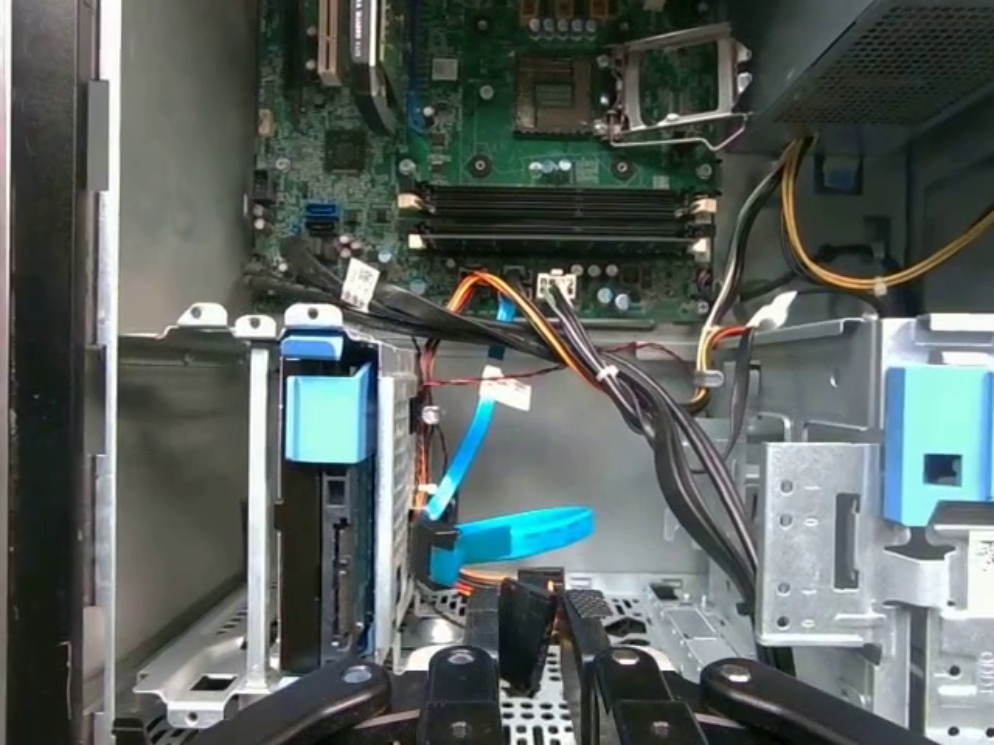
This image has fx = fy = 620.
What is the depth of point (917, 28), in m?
0.21
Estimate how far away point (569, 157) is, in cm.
32.4
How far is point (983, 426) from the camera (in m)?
0.17
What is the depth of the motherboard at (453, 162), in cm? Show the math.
Real size: about 24.4 cm
Endpoints: (257, 162), (718, 162)
Size in the image = 718 - 257 = 461 px
Distance = focal length * real size / size in the image = 620 * 24.4 / 461 = 32.8 cm
